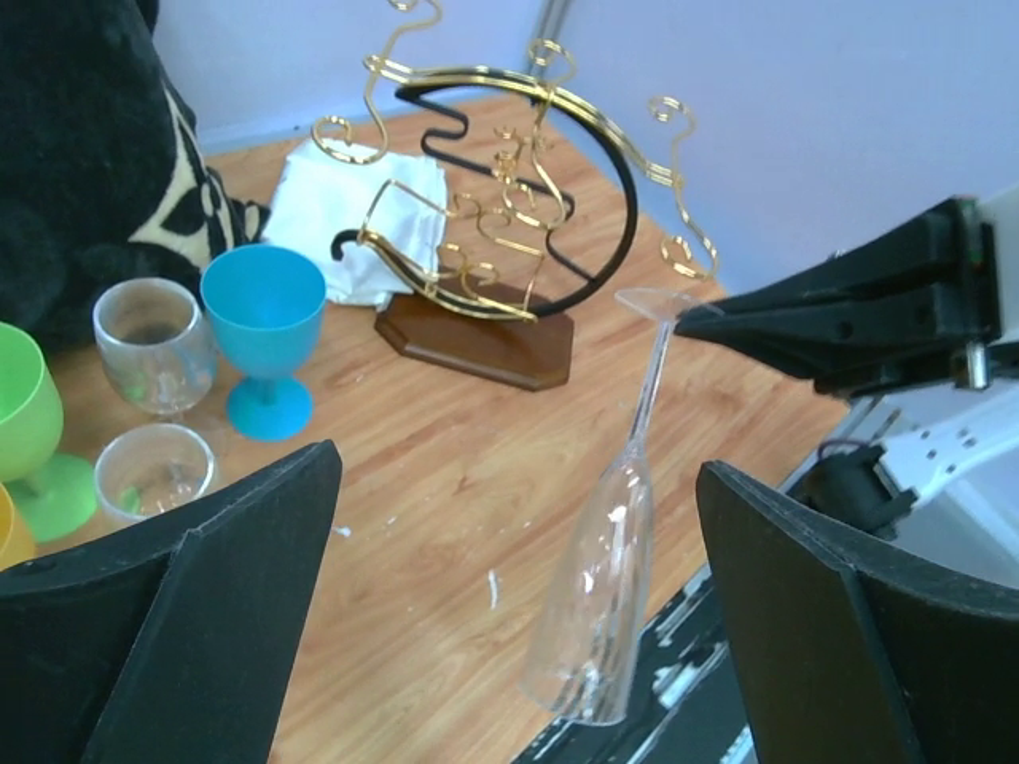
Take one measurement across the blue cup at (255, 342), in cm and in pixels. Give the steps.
Physical span ≈ 6.9 cm
Opposite edges: (217, 342), (317, 342)
Apparent span = 317 − 217 = 100 px
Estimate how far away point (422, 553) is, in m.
0.540
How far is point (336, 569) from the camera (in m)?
0.511
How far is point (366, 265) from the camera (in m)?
0.669
